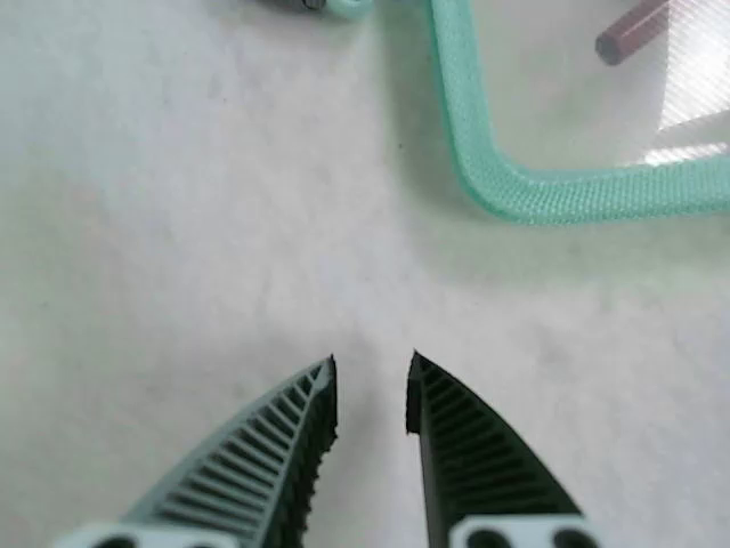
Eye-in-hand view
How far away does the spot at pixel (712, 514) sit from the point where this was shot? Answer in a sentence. The depth at the spot at pixel (712, 514) is 16.4 cm.
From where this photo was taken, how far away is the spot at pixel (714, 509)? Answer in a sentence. In camera coordinates, the spot at pixel (714, 509) has a depth of 16.4 cm.
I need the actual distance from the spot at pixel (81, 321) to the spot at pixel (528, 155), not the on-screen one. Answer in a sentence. The distance separating the spot at pixel (81, 321) and the spot at pixel (528, 155) is roughly 16.8 cm.
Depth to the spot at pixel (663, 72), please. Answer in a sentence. The z-distance from the camera to the spot at pixel (663, 72) is 17.5 cm.
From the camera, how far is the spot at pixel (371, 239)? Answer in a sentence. From the viewpoint of this photo, the spot at pixel (371, 239) is 18.1 cm away.
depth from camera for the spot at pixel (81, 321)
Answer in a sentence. From the viewpoint of this photo, the spot at pixel (81, 321) is 18.5 cm away.
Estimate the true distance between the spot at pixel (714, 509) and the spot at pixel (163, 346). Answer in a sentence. The direct distance between the spot at pixel (714, 509) and the spot at pixel (163, 346) works out to 19.1 cm.
